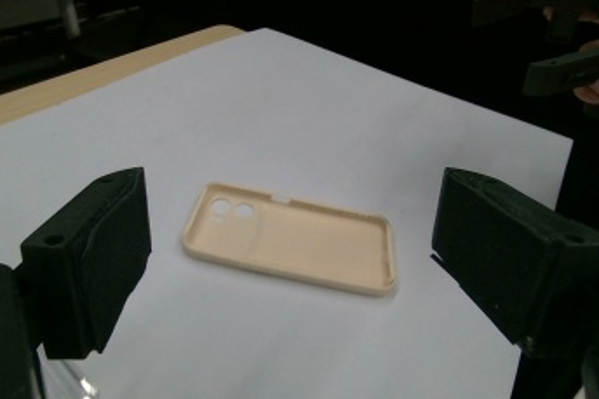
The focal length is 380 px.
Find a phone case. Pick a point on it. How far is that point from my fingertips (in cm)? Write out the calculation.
Where the fingertips would meet: at (301, 196), depth ≈ 11.2 cm
Phone case: at (256, 230), depth ≈ 32.2 cm
Forward = object depth - fingertip depth = 32.2 - 11.2 = 21.0 cm
Right of the fingertips ≈ -1.9 cm
Down from the fingertips ≈ 3.2 cm
Distance = sqrt(forward^2 + right^2 + down^2) = sqrt(21.0^2 + (-1.9)^2 + 3.2^2) = 21.3 cm
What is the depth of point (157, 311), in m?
0.259
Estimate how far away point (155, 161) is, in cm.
37.6
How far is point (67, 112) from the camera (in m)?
0.421
